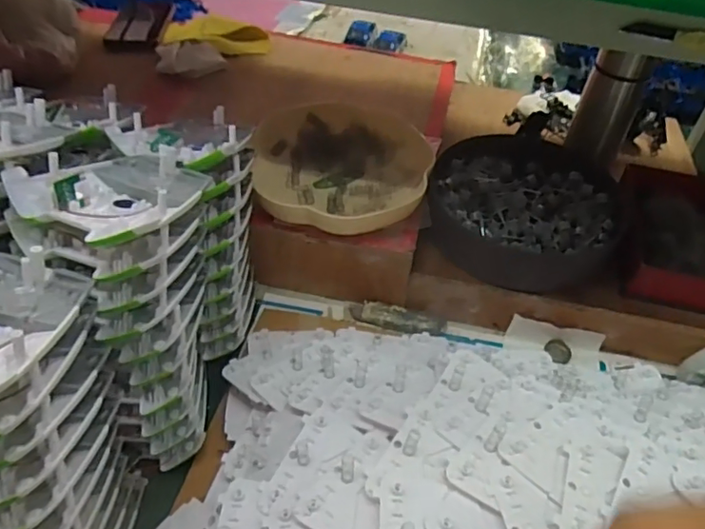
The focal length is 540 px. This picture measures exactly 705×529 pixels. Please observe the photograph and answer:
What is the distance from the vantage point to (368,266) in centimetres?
56.3

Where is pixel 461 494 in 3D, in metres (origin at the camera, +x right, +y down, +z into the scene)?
(0.074, 0.154, 0.359)

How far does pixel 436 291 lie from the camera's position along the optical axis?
566mm

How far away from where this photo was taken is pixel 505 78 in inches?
39.24

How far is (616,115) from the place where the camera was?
624 millimetres

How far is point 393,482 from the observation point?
36.5 cm

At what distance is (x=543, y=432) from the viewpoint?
39.1cm

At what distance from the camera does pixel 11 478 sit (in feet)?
1.01

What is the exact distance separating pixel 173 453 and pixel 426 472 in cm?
22.0

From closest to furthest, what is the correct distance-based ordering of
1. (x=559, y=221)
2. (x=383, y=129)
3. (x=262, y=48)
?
(x=559, y=221) < (x=383, y=129) < (x=262, y=48)

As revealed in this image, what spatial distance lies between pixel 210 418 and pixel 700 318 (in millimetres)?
477

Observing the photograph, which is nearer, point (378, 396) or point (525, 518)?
point (525, 518)

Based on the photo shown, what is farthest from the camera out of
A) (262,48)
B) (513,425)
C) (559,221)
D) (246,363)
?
(262,48)

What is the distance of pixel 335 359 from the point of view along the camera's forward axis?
1.579 feet

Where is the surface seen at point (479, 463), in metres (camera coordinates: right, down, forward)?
(0.089, 0.139, 0.373)

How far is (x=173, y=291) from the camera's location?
1.308 ft

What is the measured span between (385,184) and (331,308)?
14.9 centimetres

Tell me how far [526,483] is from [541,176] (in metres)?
0.41

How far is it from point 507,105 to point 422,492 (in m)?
0.63

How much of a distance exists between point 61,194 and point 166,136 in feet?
0.42

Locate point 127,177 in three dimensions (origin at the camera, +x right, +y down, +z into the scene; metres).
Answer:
(-0.161, -0.062, 0.398)

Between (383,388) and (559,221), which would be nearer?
(383,388)

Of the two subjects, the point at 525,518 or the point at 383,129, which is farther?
the point at 383,129
